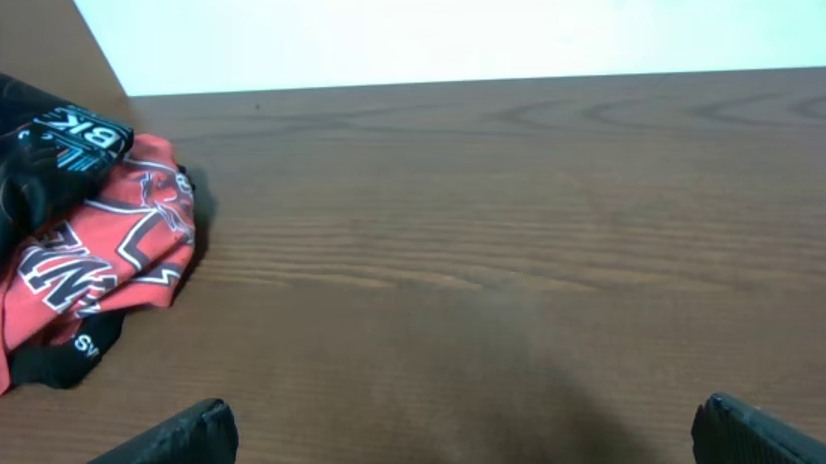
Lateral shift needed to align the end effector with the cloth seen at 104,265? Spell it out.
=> Left twenty-four centimetres
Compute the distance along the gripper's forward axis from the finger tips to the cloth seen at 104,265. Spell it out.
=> Twenty-one centimetres
